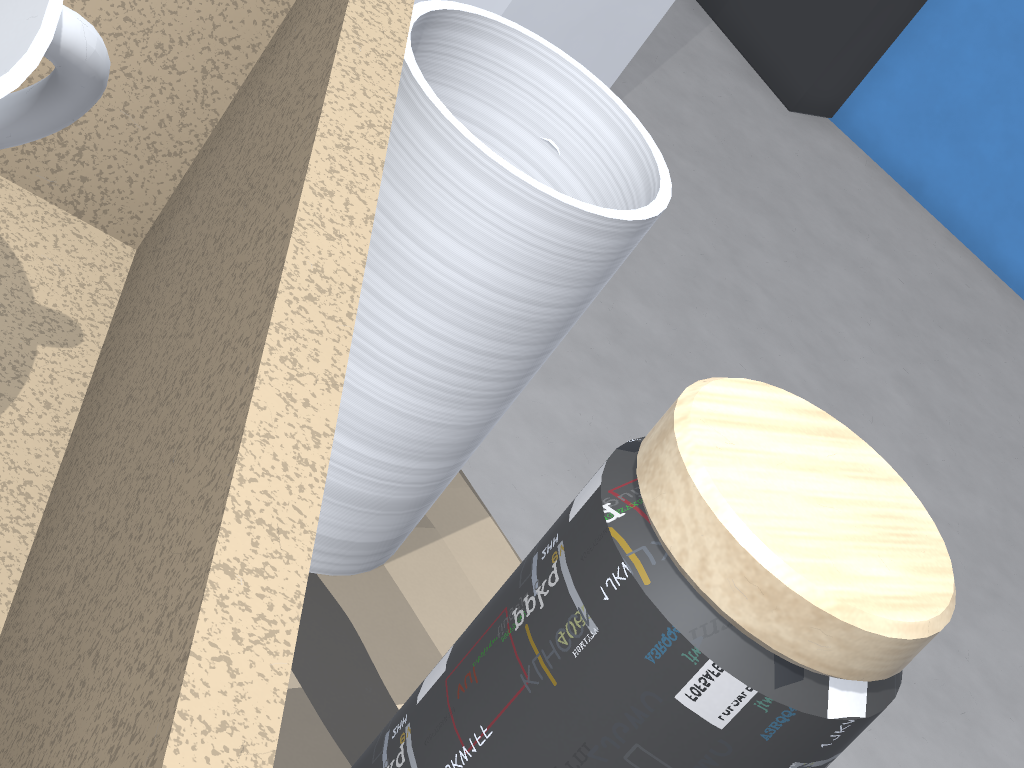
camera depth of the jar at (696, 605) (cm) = 37
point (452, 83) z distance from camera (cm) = 50
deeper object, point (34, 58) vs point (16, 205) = point (16, 205)
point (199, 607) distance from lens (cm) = 29
